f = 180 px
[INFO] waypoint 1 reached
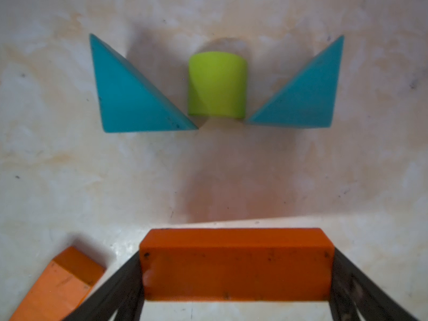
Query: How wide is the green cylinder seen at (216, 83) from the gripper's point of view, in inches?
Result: About 1.3 in.
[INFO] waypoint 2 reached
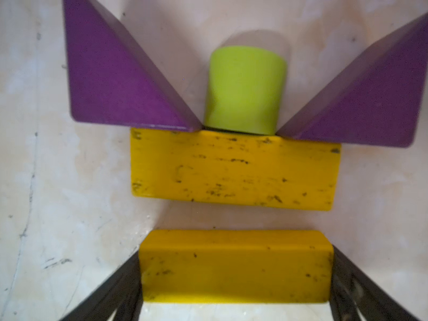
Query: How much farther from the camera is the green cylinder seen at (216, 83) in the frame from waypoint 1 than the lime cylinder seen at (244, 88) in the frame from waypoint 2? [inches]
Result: 1.0 in.
